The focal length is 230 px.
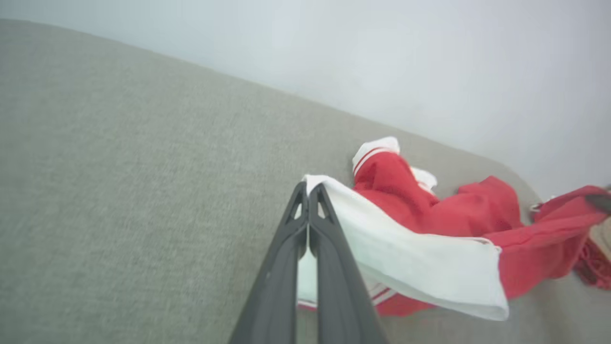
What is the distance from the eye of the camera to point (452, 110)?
0.595 metres

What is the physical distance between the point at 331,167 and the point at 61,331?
241 millimetres

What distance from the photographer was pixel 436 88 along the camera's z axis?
547mm

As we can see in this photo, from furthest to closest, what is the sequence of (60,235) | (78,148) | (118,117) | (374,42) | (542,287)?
(374,42)
(542,287)
(118,117)
(78,148)
(60,235)

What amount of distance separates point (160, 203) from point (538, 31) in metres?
0.760

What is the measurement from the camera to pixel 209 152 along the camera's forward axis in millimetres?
217

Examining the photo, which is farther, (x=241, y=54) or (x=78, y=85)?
(x=241, y=54)

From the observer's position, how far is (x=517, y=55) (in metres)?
0.495

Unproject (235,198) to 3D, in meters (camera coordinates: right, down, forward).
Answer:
(-0.059, 0.013, 0.196)

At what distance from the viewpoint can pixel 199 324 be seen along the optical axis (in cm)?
13.8

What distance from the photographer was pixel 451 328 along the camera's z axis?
0.640ft

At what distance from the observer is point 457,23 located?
0.444 m

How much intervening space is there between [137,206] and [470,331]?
30.0 centimetres

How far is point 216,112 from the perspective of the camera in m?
0.258

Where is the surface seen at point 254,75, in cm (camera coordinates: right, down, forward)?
(-10.8, -23.5, 50.1)

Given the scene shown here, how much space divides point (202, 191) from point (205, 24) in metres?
0.396

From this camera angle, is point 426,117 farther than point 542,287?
Yes

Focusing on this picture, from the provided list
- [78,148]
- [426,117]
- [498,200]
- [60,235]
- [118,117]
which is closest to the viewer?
[60,235]

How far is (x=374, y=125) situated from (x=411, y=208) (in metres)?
0.218

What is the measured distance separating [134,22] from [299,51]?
0.310 meters

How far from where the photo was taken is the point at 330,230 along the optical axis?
3.03 inches

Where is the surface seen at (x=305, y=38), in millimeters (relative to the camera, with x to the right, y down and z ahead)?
(3, -287, 454)
